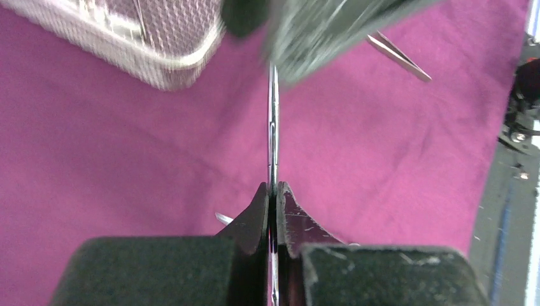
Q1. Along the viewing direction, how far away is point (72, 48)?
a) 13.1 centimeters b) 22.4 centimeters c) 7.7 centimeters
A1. b

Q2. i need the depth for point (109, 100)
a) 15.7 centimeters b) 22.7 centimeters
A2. b

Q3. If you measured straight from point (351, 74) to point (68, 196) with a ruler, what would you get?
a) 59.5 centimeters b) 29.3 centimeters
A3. b

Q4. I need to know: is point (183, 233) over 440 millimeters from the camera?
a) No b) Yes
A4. a

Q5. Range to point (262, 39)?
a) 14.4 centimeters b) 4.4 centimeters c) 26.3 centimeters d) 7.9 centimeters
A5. c

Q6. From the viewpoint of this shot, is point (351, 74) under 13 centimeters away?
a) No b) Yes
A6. a

